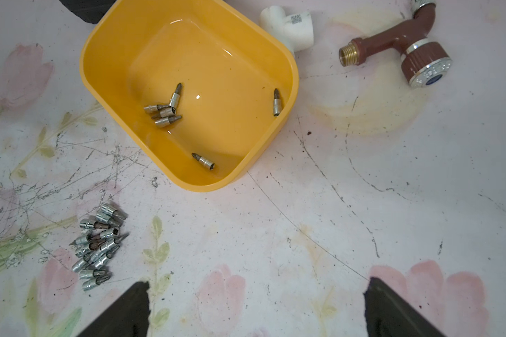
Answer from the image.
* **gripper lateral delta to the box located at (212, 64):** left: 5.8 centimetres
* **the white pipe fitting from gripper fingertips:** 25.2 centimetres
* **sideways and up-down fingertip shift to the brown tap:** right: 15.7 centimetres and up: 7.7 centimetres
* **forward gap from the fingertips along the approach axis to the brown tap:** 21.1 centimetres
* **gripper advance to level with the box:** 26.6 centimetres
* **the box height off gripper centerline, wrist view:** up: 5.5 centimetres
